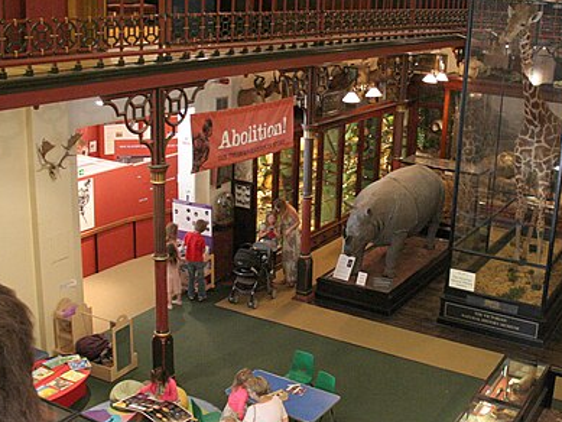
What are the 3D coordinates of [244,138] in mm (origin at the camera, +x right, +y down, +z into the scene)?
(-541, -1098, 12164)

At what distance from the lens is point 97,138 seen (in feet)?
55.2

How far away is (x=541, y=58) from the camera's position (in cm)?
1153

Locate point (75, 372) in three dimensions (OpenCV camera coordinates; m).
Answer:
(-2.55, 2.00, 10.24)

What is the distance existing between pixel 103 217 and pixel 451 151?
9.51 metres

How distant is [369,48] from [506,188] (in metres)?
3.42

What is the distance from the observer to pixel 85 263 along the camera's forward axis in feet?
49.0

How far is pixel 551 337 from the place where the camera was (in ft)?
41.2

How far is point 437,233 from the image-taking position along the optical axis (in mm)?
16806

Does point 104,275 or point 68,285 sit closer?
point 68,285

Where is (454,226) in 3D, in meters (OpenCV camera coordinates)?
(2.72, 0.24, 12.59)

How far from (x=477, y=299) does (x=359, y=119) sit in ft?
20.3

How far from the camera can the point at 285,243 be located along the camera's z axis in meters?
14.5

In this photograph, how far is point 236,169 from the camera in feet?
48.5

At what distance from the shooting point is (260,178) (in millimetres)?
15234

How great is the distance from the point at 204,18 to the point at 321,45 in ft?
9.34

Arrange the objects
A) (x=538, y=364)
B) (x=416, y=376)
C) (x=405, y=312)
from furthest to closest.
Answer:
1. (x=405, y=312)
2. (x=416, y=376)
3. (x=538, y=364)

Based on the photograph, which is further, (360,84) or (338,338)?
(360,84)

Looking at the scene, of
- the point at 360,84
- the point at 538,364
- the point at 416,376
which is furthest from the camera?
the point at 360,84

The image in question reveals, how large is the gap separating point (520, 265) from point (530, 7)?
3.86 metres

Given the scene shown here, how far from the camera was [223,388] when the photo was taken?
10.9m

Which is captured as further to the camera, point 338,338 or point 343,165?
point 343,165

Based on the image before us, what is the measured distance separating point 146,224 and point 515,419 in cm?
955
